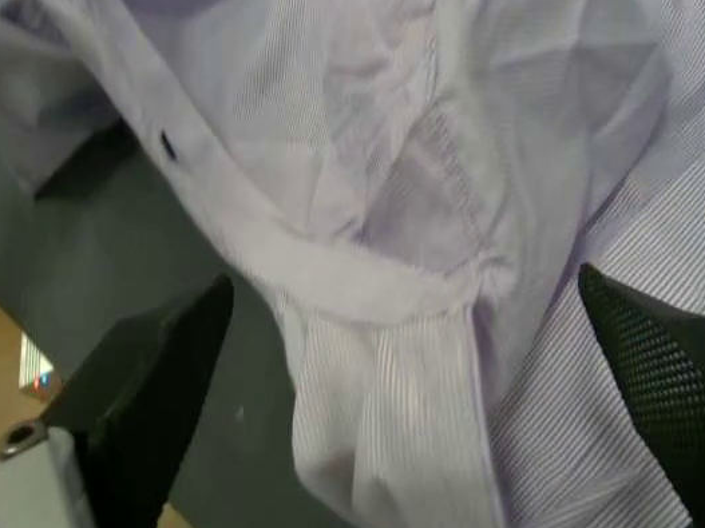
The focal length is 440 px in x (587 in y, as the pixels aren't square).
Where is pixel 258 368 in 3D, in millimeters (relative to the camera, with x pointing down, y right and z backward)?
(47, -55, -258)

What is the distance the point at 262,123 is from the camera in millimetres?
270

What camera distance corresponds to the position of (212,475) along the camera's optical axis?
0.813 feet

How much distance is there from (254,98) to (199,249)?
8.5 cm

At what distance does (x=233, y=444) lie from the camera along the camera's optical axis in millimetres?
249

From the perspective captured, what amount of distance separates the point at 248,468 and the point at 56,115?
23.3 centimetres

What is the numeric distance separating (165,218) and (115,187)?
0.198 ft

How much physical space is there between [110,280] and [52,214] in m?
0.09

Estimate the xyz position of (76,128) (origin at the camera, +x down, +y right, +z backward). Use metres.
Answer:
(-0.074, -0.203, -0.328)

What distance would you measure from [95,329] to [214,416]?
11.5 cm

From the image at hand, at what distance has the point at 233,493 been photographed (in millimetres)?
240

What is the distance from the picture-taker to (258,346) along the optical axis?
261 millimetres

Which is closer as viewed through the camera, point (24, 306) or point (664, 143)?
point (664, 143)

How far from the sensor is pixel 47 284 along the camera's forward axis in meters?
0.34

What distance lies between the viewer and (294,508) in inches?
8.87

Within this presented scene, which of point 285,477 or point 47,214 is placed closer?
point 285,477

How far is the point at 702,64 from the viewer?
0.784 ft

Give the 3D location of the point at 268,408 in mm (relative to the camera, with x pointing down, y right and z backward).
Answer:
(62, -48, -248)

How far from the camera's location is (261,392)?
0.830 feet

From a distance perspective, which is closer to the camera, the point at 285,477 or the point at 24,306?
the point at 285,477
